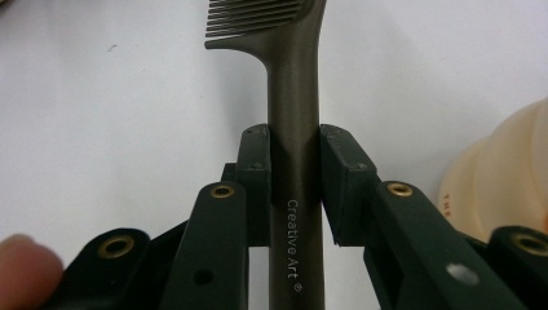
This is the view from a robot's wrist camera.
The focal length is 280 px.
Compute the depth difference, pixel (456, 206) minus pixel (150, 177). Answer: -4.5 cm
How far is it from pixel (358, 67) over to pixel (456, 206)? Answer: 11.9 cm
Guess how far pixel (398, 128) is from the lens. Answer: 18.6 cm
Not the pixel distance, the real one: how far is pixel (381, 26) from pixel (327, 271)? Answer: 19.1 cm
